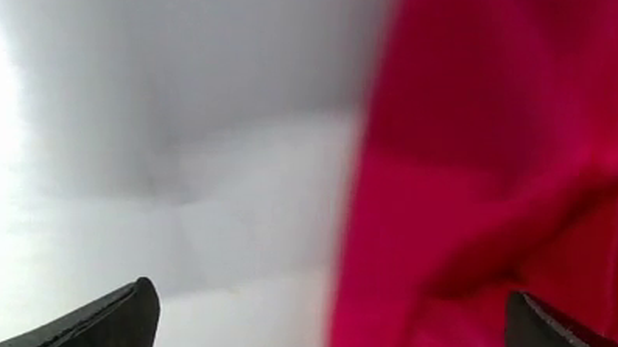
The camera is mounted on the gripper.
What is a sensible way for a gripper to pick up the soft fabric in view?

Pinch a raised fold gently.

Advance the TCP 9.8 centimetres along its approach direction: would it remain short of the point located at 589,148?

no

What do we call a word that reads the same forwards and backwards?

A palindrome

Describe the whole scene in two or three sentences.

A blurry close-up shows crimson-red material with soft folds filling the right side. The left side is a pale white and grey surface with soft shadows. Dark gripper tips poke in at the bottom left and bottom right.

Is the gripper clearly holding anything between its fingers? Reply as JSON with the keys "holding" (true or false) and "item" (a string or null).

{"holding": false, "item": null}

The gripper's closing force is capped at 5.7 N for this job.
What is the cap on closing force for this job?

5.7 N

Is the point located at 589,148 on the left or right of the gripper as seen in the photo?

right

